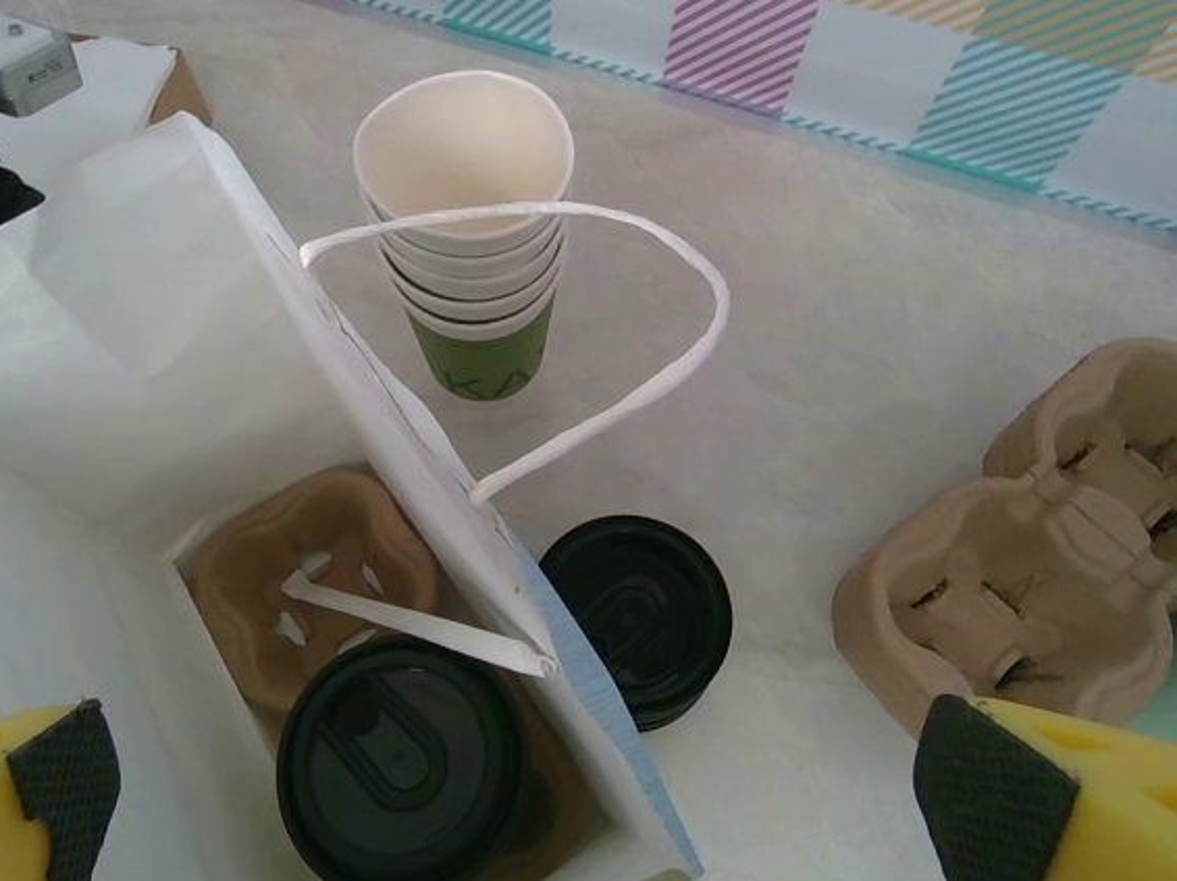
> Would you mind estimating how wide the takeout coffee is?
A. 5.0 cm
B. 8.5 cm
B
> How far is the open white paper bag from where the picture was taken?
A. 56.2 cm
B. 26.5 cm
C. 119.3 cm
B
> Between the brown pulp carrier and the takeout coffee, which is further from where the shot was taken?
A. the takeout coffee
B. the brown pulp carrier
B
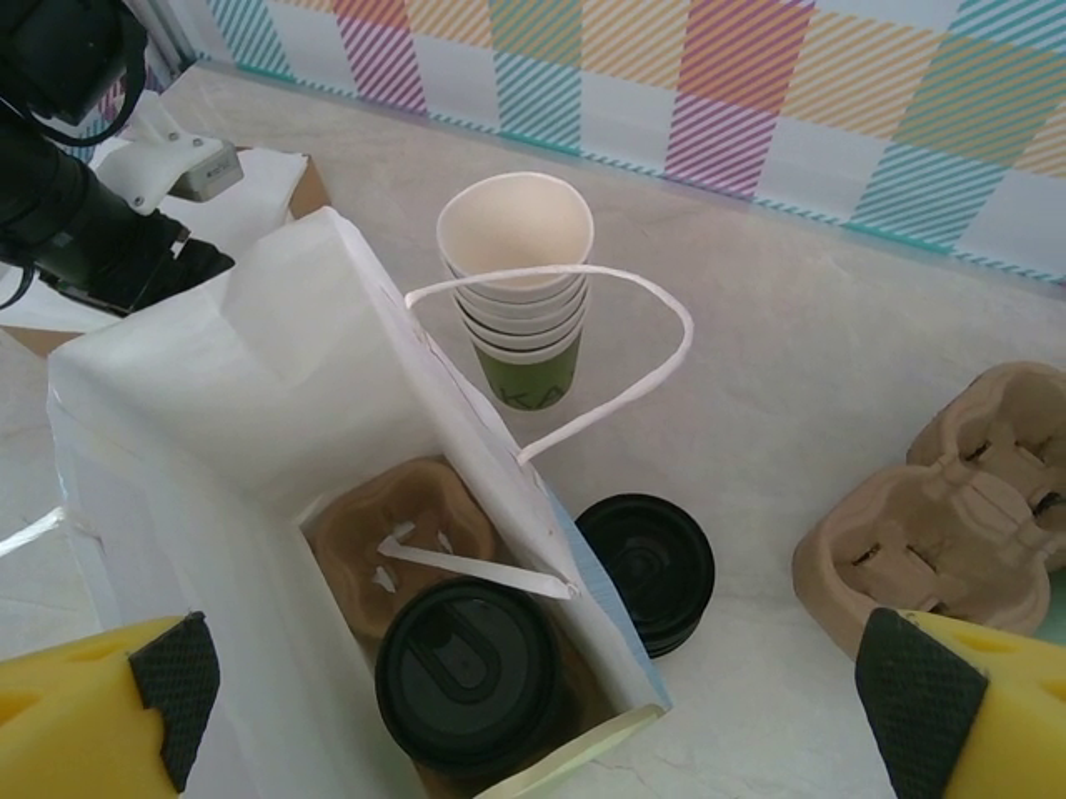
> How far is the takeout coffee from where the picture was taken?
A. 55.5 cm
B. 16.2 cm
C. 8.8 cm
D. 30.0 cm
D
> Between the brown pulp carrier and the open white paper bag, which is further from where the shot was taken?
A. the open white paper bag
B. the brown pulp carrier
B
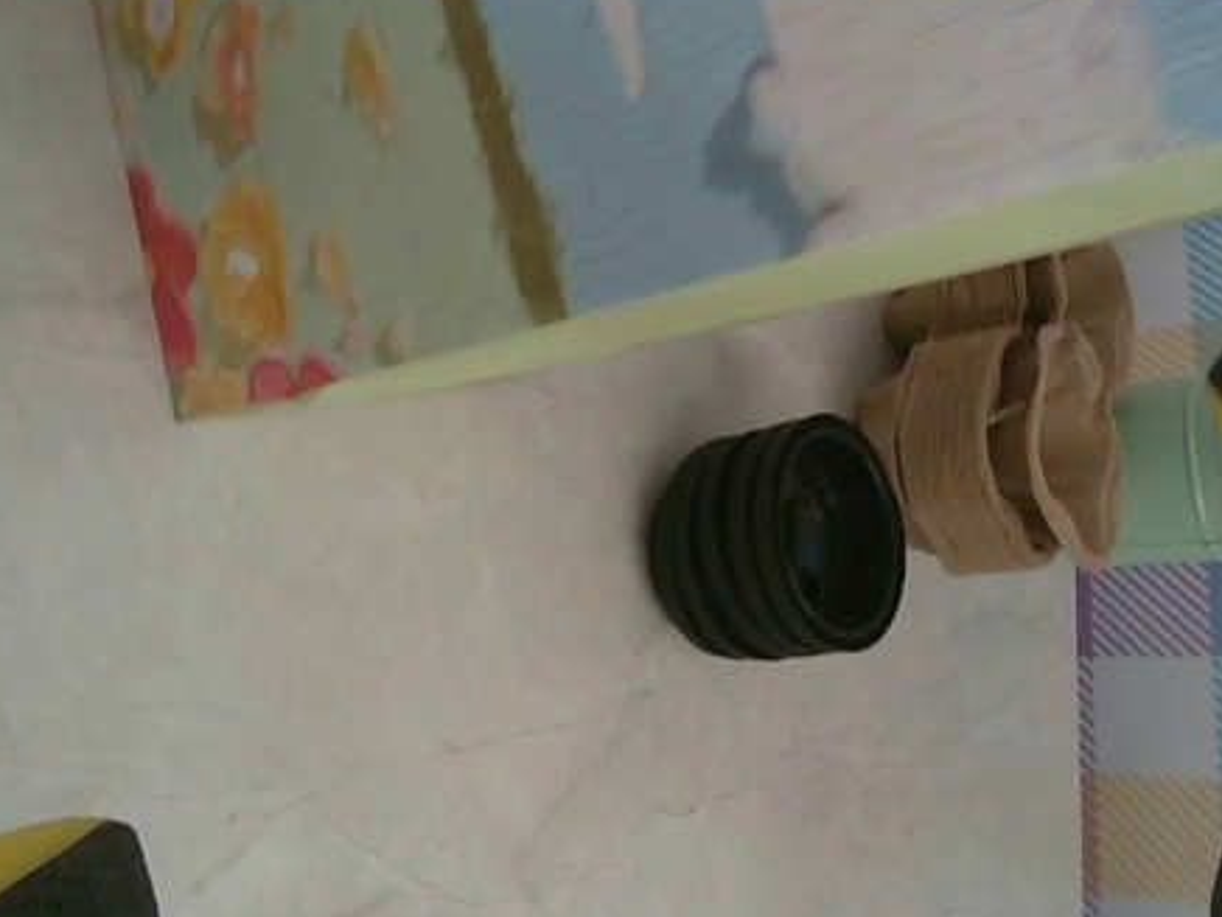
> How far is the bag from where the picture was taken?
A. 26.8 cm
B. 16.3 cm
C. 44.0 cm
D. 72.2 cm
B
